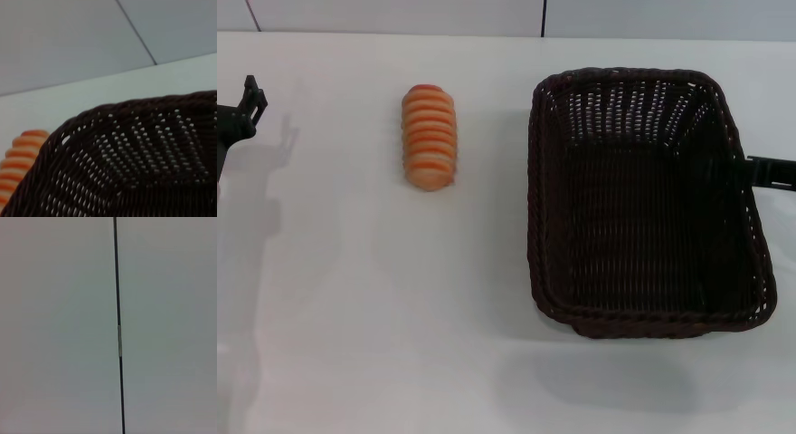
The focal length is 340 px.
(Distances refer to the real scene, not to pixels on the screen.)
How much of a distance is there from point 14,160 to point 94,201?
0.129 meters

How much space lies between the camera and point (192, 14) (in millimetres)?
396

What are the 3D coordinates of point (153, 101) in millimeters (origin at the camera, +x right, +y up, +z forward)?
(40, 6, 298)

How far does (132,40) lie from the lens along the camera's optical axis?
0.461m

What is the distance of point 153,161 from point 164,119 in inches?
2.43

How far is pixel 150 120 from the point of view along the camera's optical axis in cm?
30.2

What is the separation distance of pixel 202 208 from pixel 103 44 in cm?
26.8

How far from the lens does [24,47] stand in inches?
21.13

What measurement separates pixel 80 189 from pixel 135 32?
21.7cm

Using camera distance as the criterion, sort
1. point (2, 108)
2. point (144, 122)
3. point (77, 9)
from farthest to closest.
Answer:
point (2, 108) > point (77, 9) > point (144, 122)

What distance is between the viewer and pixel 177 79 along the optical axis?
448 mm

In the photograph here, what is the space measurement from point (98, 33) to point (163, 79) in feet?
0.362

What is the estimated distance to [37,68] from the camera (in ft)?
1.868

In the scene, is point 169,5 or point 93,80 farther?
point 93,80

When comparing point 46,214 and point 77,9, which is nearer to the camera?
point 46,214

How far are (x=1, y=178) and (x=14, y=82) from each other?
0.241m

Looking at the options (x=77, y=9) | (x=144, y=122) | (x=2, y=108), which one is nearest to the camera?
(x=144, y=122)

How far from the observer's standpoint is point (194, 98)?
27.5 centimetres

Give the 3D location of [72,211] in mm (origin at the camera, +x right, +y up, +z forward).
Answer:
(-35, -102, 342)

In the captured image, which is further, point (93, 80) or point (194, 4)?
point (93, 80)

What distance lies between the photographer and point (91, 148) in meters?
0.346

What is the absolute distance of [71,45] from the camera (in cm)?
50.4

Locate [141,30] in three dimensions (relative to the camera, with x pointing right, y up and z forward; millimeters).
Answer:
(43, 103, 439)
